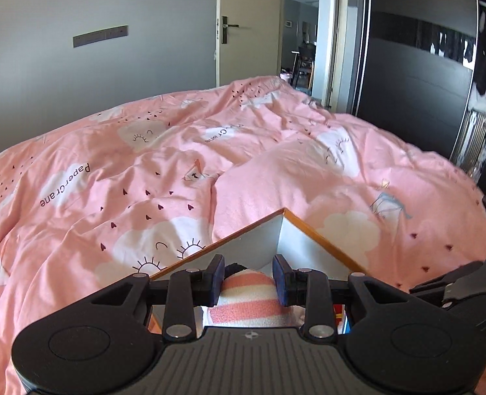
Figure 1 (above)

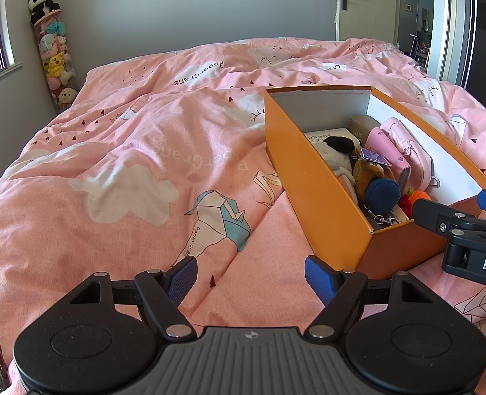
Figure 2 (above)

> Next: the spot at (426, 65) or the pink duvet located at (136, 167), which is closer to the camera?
pink duvet located at (136, 167)
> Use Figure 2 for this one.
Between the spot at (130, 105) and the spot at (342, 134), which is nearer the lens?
spot at (342, 134)
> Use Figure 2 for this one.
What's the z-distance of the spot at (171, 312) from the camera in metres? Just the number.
0.07
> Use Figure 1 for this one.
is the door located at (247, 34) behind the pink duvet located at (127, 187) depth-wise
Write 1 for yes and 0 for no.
1
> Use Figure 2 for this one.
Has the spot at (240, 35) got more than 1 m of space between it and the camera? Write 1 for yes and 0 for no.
1
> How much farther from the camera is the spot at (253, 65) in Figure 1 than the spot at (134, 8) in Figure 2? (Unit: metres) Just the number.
0.74
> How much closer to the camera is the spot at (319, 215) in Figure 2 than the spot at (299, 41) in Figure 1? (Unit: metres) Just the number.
4.26
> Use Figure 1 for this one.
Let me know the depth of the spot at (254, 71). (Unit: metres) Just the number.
2.18
